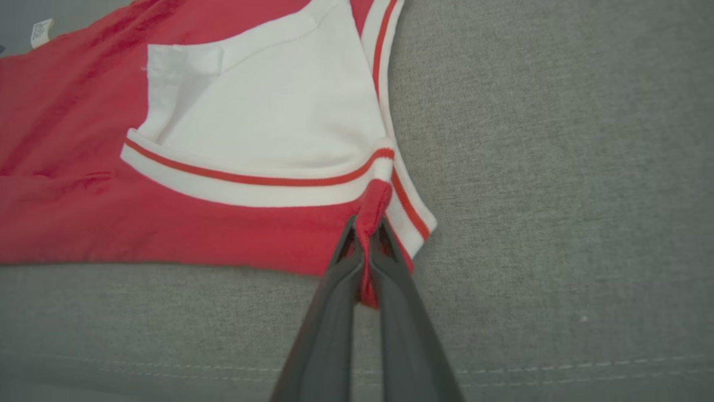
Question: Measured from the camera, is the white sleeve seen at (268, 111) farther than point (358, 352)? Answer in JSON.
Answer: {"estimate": true}

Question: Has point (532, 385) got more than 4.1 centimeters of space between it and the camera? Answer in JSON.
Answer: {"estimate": true}

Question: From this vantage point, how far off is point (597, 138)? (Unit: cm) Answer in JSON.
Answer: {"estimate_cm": 10.9}

